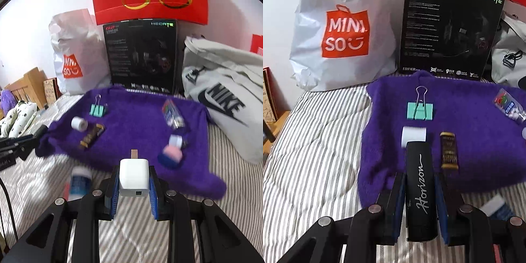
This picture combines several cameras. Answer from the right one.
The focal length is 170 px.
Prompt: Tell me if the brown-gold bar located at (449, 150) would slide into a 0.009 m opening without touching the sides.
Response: Nope

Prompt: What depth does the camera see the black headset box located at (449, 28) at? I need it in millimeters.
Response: The black headset box located at (449, 28) sits about 288 mm away.

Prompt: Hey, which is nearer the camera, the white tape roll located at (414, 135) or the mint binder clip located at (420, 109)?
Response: Closer: the white tape roll

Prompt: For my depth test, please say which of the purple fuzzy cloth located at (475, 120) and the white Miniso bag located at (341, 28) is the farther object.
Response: The farther one is the purple fuzzy cloth.

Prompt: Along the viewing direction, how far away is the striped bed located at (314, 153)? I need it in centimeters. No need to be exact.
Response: 21 cm or so.

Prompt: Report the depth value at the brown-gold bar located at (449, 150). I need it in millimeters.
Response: I'd say 222 mm.

